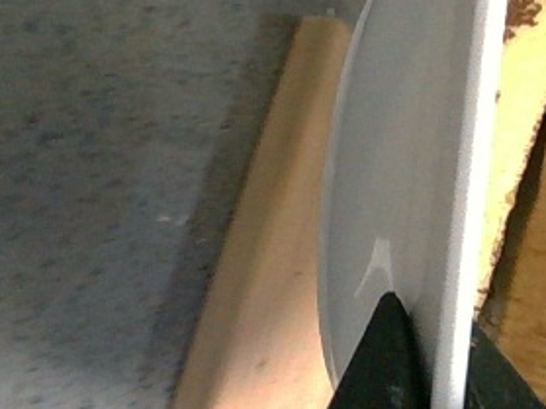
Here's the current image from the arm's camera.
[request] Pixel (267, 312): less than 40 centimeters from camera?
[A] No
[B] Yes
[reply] [B]
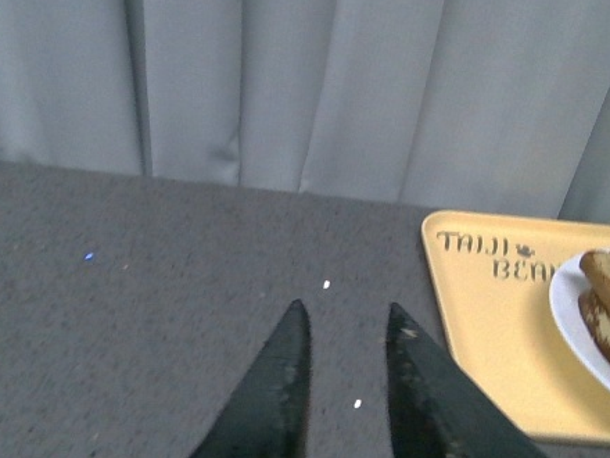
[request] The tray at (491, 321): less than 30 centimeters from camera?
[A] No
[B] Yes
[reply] [A]
